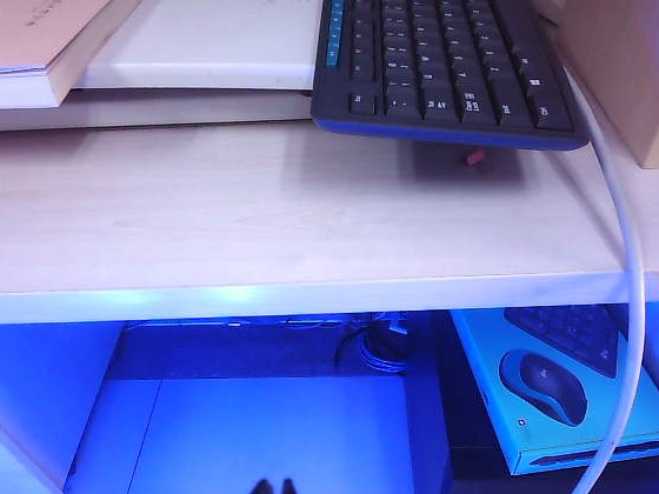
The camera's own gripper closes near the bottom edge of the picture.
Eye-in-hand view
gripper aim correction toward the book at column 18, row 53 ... Left 184 millimetres; up 30 millimetres
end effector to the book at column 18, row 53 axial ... 280 millimetres
